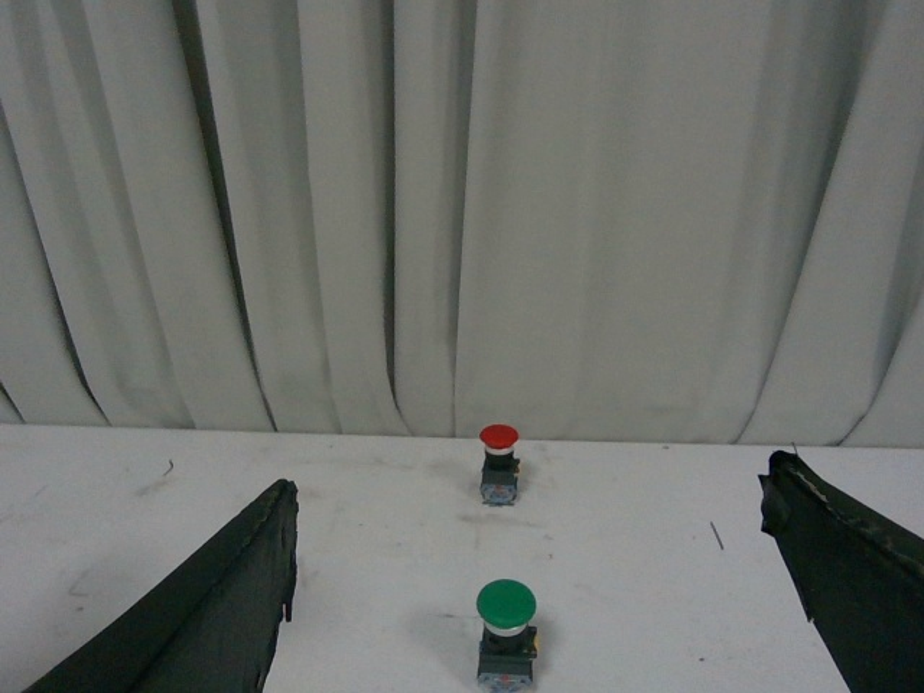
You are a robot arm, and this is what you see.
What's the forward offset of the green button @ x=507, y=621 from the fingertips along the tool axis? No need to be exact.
About 143 mm.
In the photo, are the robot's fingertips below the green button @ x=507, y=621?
No.
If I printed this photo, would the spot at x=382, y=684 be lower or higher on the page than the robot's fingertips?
Lower.
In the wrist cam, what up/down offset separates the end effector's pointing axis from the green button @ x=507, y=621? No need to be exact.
Down 244 mm.
